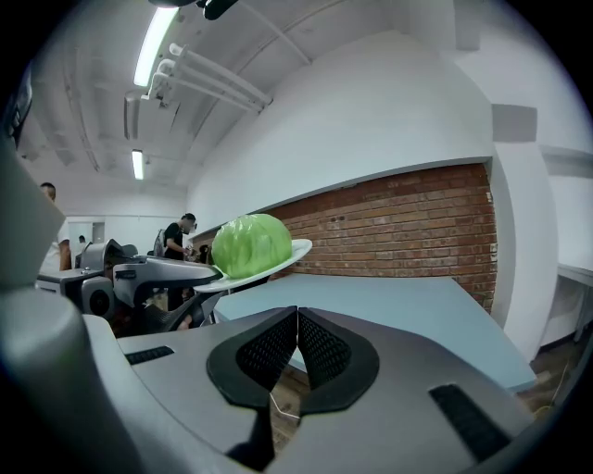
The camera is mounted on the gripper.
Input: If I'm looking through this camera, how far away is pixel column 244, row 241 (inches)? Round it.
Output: 5 in.
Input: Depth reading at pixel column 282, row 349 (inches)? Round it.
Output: Looks like 3 in.
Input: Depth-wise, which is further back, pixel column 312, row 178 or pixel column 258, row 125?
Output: Pixel column 258, row 125, by depth.
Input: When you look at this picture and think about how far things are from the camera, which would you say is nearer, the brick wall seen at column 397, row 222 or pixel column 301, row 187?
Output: The brick wall seen at column 397, row 222, by the look of it.
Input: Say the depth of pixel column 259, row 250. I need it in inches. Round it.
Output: Approximately 5 in.
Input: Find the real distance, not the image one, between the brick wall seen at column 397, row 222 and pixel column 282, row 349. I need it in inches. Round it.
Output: Looks like 38 in.
